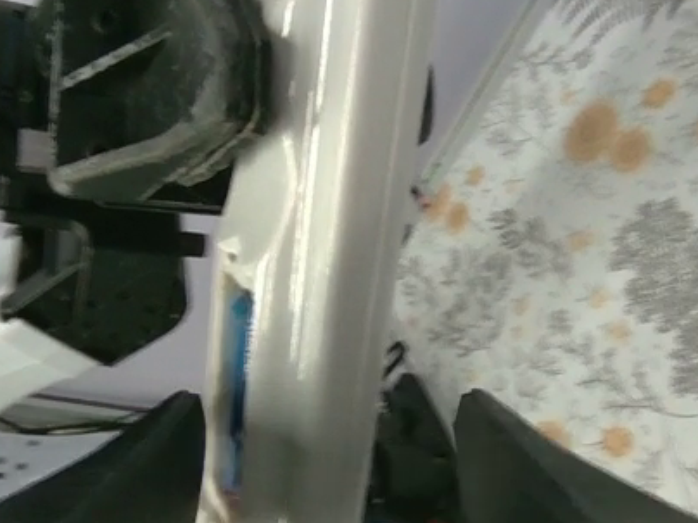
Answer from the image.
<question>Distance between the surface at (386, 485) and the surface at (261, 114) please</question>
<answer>0.45 m</answer>
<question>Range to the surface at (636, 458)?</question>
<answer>0.43 m</answer>
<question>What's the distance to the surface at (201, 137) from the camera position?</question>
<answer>0.12 m</answer>
